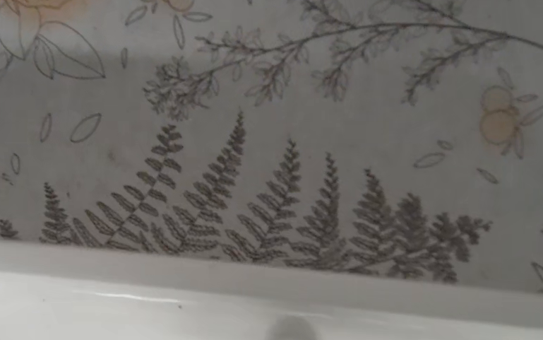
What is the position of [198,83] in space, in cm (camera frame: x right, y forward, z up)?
(-2.4, 15.6, 2.5)

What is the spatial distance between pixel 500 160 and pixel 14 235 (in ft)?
0.514

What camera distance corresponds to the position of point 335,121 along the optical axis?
0.158 meters

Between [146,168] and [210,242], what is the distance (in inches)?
1.20

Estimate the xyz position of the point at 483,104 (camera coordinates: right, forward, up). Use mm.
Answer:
(63, 161, 17)

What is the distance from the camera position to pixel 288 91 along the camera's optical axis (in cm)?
15.8

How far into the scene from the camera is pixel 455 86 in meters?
0.161

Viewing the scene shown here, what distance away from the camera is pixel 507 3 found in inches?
6.46

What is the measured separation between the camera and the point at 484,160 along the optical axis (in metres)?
0.159

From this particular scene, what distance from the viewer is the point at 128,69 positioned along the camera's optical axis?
6.11 inches

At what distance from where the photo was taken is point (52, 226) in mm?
149

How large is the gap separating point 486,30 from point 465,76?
1.4 centimetres

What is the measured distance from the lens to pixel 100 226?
0.149 metres

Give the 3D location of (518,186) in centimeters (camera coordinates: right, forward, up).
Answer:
(7.4, 15.9, -0.6)

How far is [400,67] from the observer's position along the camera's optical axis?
16.0cm

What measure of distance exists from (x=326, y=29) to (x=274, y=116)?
1.16 inches

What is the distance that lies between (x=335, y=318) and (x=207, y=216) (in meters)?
0.050

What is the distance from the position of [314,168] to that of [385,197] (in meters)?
0.023
